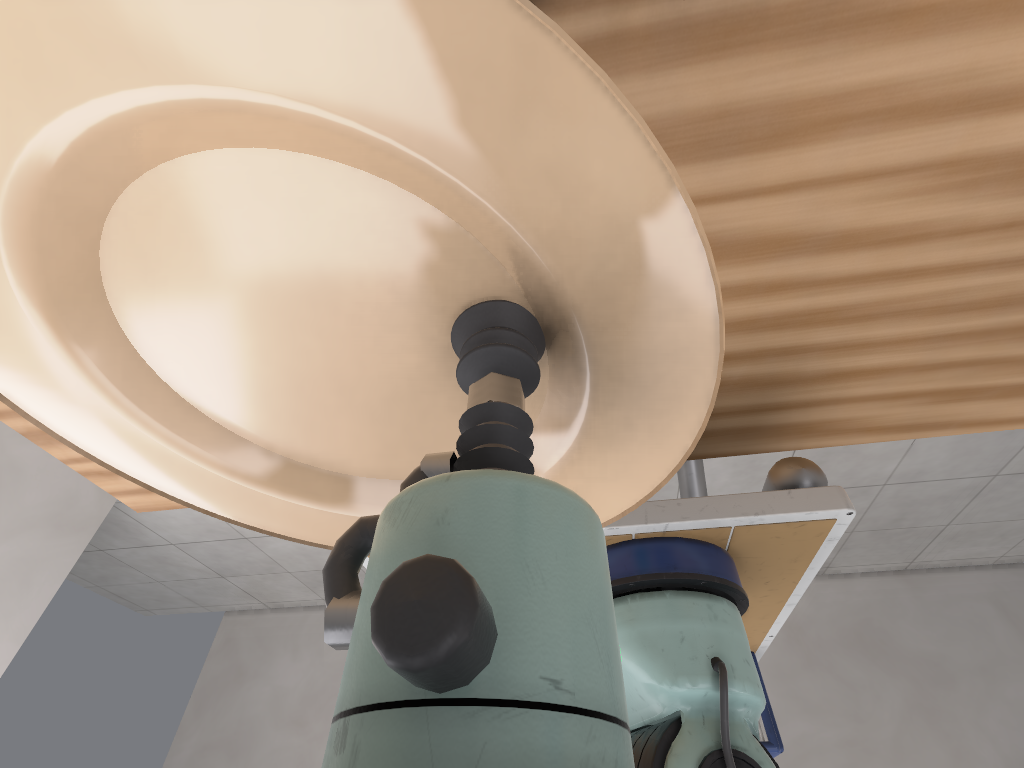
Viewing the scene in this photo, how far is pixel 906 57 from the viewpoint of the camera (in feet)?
1.097

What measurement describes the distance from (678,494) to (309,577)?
225.5 centimetres

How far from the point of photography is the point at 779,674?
2559 mm

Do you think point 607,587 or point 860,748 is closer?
point 607,587

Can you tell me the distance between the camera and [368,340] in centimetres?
12.8

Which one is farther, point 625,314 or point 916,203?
point 916,203

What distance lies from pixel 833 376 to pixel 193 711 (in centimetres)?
394.2

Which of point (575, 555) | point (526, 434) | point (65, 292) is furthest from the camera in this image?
point (65, 292)

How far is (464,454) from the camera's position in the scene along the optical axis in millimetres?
91

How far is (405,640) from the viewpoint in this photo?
0.153ft

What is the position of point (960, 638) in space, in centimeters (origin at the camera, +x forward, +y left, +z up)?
(252.3, -236.4, -134.1)

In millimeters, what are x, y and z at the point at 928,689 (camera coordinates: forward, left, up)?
(2406, -2093, -1535)

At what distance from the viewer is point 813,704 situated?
8.031 feet

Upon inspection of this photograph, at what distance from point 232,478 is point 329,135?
13.5 centimetres

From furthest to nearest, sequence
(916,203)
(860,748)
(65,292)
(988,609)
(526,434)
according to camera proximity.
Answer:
(988,609) > (860,748) > (916,203) > (65,292) > (526,434)

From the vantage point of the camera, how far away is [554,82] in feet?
0.227

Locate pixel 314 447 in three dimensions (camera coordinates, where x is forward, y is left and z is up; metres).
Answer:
(0.169, 0.070, -0.022)

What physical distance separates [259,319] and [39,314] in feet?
0.169

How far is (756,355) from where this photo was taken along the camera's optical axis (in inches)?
21.17

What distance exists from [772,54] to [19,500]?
8.590ft

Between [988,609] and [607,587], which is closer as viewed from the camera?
[607,587]

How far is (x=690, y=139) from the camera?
37.4 centimetres

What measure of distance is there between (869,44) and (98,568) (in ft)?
13.052
